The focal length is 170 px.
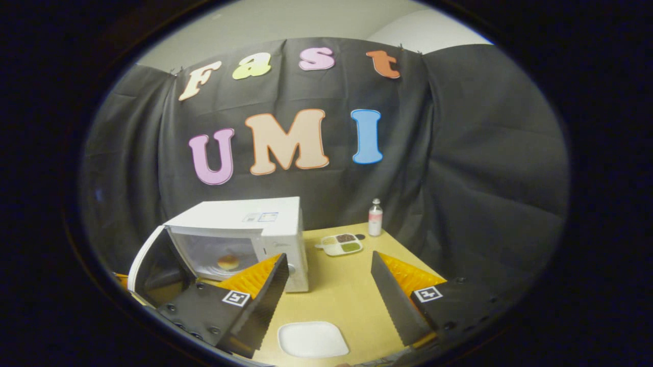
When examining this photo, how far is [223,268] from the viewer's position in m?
0.39

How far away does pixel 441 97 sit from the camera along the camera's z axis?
0.62 metres

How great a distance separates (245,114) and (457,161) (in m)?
1.06

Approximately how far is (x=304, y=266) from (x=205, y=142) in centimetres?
77.4

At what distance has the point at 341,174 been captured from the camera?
2.525 feet

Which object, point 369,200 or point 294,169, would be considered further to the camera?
point 369,200

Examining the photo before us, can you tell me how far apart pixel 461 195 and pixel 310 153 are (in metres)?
0.78

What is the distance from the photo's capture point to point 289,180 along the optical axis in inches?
29.06

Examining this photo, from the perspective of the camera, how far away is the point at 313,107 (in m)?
0.68

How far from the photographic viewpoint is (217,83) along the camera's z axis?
0.56 metres

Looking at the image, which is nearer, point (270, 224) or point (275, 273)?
point (275, 273)

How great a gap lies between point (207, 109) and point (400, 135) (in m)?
1.03

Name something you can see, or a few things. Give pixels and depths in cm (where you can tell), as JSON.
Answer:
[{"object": "small bottle", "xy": [376, 218], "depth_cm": 68.0}, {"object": "white plate", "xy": [312, 339]}, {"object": "microwave oven", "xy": [239, 235], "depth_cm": 34.0}, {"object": "small round bun", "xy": [227, 262], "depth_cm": 43.4}]

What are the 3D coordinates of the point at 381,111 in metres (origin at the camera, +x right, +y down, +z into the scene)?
(0.282, -0.435, 0.718)

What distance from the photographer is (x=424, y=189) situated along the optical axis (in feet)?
2.78

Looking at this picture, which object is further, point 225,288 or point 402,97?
point 402,97

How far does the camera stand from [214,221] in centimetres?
36.4

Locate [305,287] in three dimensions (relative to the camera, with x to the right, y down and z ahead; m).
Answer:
(-0.057, 0.306, 0.360)
